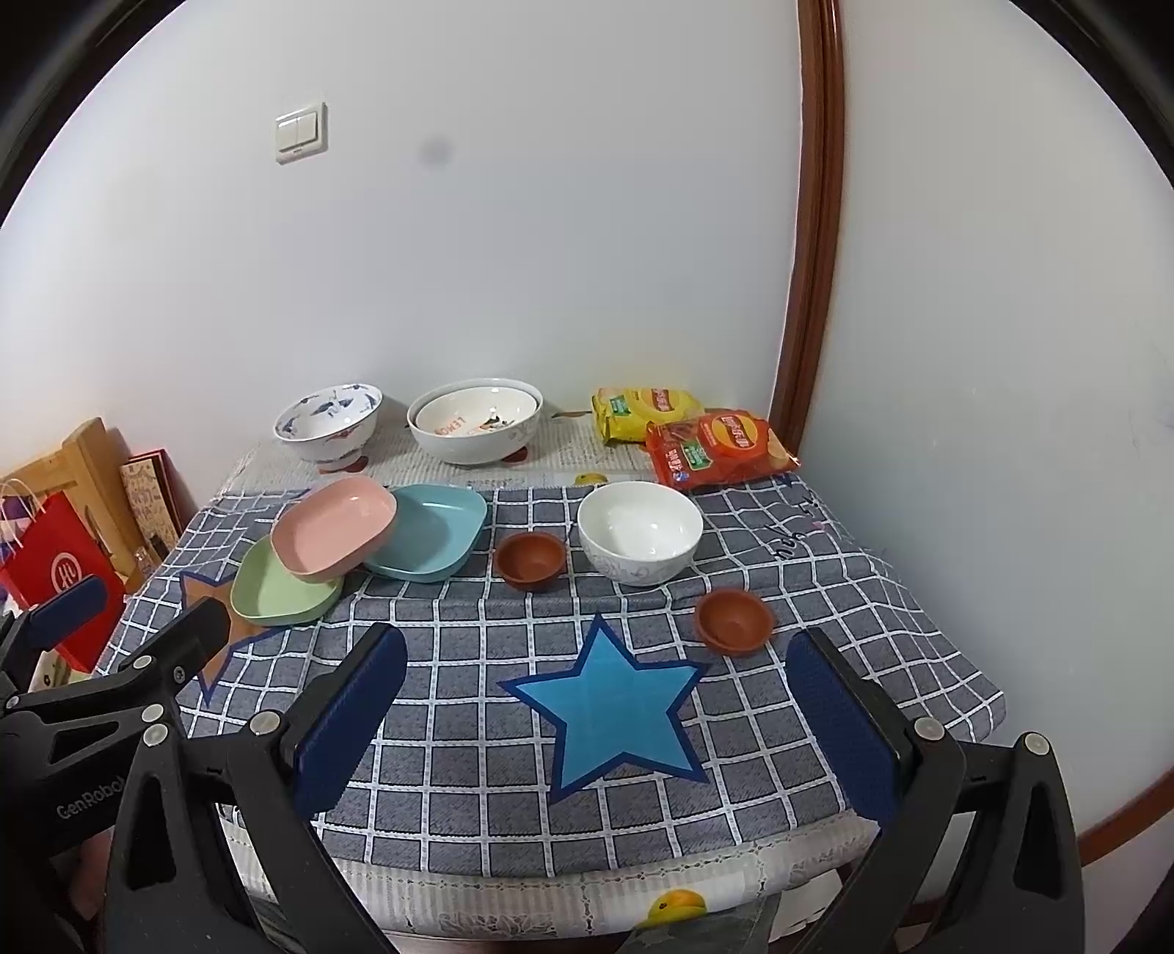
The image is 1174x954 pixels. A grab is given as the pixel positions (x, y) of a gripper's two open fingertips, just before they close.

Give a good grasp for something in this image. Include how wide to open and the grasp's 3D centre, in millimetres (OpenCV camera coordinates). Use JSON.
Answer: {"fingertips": [[684, 614], [775, 647]], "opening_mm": 90, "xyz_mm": [121, 118, 385]}

